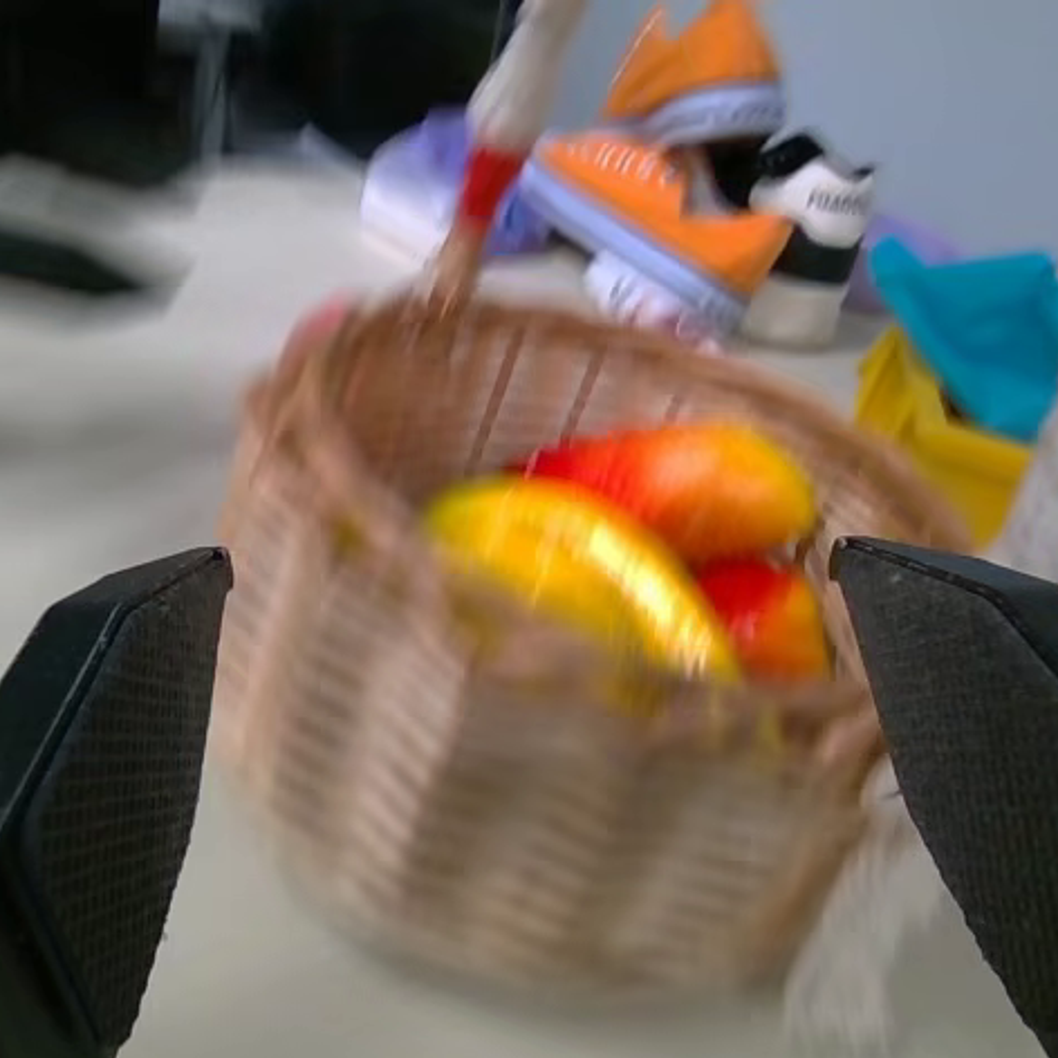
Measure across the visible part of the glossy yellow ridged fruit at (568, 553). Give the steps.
Physical size ≈ 9.6 cm
Opposite edges: (447, 493), (726, 633)
Size in the image = √((726 - 447)² + (633 - 493)²) = 312 px
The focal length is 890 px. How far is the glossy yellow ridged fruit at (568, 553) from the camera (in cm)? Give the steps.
Depth = focal length · physical size / size in the image = 890 · 9.6 / 312 = 27.4 cm
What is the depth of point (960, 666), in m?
0.078
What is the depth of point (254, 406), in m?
0.212
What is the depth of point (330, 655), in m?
0.183
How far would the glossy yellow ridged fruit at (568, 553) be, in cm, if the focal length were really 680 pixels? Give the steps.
Depth = focal length · physical size / size in the image = 680 · 9.6 / 312 = 20.9 cm
